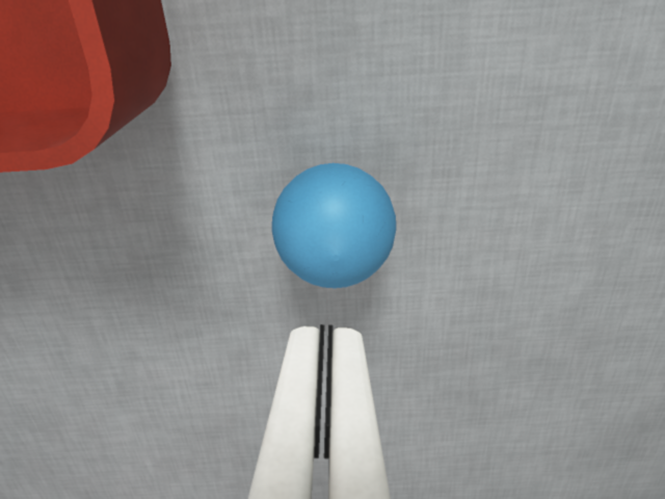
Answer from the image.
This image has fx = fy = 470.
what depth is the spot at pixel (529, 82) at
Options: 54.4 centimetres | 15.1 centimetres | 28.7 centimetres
15.1 centimetres
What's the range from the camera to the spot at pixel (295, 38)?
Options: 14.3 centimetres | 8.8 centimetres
14.3 centimetres
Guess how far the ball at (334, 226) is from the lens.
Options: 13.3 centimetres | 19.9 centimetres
13.3 centimetres
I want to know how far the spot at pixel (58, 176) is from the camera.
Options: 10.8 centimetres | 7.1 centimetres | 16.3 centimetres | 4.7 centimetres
16.3 centimetres
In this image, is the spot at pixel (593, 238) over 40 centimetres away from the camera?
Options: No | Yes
No
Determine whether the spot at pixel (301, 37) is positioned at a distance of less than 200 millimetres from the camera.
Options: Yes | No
Yes
